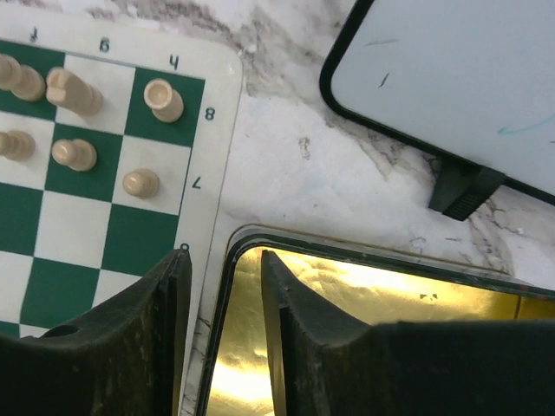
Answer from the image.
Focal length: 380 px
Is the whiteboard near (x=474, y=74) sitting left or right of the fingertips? right
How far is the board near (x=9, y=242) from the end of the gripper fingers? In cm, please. 13.1 centimetres
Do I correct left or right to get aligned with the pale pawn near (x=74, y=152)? left
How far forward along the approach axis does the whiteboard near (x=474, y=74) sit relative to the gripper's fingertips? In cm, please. 5.7 centimetres
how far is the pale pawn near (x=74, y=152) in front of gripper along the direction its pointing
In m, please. 0.055 metres
